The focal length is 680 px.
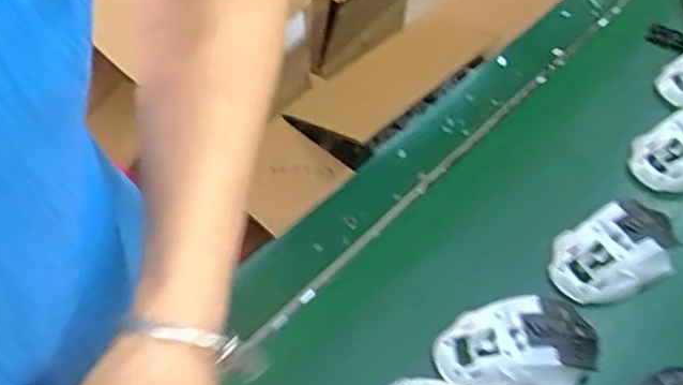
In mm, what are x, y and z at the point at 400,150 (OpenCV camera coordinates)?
(52, -35, 585)

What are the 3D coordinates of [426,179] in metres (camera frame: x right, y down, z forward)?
(0.071, -0.010, 0.563)

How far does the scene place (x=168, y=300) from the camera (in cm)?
25.4

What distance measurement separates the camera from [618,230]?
50.3cm

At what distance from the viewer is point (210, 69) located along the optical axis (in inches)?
11.55

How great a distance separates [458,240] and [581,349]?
28.9 centimetres

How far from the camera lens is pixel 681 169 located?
0.566 m

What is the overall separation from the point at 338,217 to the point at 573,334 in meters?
0.199

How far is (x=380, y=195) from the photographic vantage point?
55.5 cm

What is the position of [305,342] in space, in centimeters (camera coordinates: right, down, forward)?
(-4.2, 17.9, 79.8)

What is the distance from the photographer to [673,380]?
0.451 metres

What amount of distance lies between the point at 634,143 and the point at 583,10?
18.9cm

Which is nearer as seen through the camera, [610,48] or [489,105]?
[489,105]

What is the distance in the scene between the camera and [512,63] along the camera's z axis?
0.652 meters

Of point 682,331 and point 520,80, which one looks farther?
point 520,80

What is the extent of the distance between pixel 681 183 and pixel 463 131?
192mm

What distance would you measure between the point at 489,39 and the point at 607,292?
73.4cm

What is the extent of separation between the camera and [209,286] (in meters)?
0.264

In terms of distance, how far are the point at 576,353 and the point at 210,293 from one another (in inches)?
11.71

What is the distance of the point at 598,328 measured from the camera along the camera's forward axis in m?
0.477

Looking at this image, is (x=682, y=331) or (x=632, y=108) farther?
(x=632, y=108)

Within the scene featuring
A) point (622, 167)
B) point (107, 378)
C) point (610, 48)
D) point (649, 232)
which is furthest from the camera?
point (610, 48)

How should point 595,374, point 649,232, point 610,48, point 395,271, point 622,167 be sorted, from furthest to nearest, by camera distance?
point 395,271 > point 610,48 > point 622,167 > point 649,232 > point 595,374
